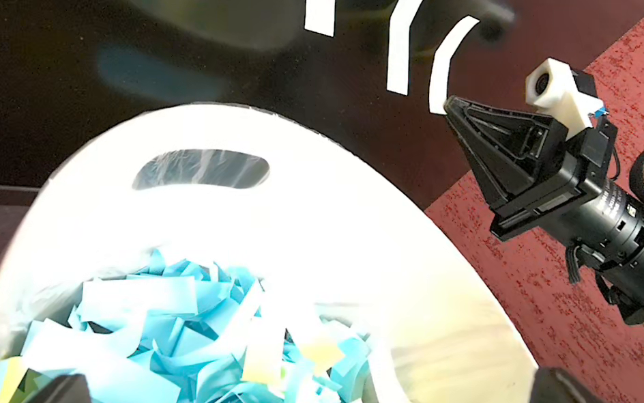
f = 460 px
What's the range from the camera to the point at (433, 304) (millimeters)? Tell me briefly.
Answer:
307 mm from the camera.
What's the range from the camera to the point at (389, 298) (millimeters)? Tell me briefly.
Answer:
322 mm from the camera.
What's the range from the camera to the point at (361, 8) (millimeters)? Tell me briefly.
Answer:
262 mm from the camera.
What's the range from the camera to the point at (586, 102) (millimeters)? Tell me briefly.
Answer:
369 mm from the camera.
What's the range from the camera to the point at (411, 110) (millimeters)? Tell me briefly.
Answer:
388 mm from the camera.
